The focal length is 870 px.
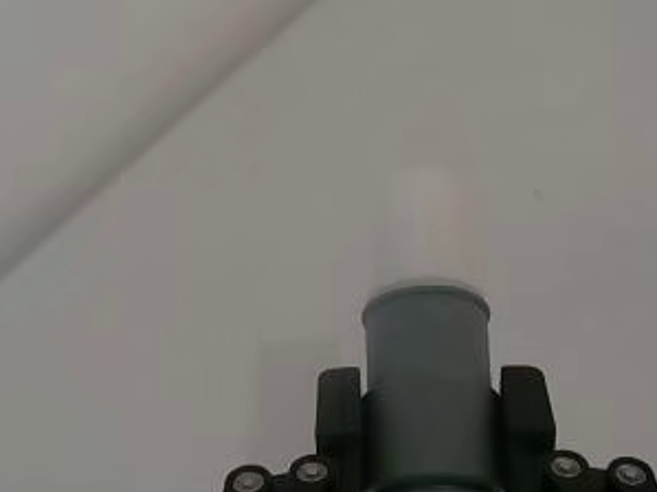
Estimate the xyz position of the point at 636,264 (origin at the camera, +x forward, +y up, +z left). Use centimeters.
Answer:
(20.0, -0.4, -7.3)

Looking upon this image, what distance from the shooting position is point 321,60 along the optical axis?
0.258 metres

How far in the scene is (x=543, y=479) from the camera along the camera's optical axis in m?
0.137

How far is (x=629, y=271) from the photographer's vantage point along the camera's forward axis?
20.0 centimetres

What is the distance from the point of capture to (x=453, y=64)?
24.7 centimetres

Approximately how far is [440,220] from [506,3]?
0.121m

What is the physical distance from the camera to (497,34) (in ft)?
0.823

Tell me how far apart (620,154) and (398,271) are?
0.302ft

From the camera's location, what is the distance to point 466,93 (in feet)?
0.786

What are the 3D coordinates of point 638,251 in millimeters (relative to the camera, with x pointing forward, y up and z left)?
(202, -1, -74)

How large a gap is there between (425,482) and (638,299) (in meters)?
0.084

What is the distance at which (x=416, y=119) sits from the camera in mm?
237

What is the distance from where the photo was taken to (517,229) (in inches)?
8.28

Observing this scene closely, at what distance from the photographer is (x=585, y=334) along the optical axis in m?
0.192

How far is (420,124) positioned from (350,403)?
0.109 metres

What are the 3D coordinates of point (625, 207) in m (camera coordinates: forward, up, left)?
(0.210, 0.010, -0.074)
